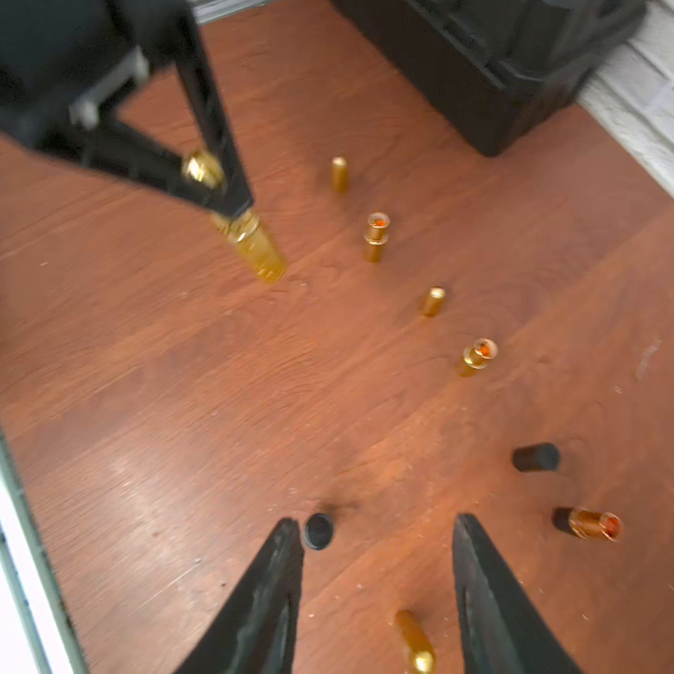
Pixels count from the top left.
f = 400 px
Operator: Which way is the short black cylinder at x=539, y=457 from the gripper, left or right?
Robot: The answer is right.
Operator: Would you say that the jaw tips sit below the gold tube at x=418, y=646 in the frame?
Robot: No.
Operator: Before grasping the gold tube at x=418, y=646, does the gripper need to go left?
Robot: No.
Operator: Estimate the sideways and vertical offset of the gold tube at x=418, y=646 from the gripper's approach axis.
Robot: The in-plane displacement from the gripper axis to the gold tube at x=418, y=646 amounts to 2 cm right and 20 cm down.
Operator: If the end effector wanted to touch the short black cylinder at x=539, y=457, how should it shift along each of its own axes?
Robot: It's 12 cm right, 14 cm down and 17 cm forward in the gripper's frame.
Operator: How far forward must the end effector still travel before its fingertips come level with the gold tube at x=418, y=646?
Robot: Approximately 7 cm.
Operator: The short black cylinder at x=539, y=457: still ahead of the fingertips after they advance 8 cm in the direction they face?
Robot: Yes.
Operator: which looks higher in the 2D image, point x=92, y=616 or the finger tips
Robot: The finger tips are higher in the 2D image.
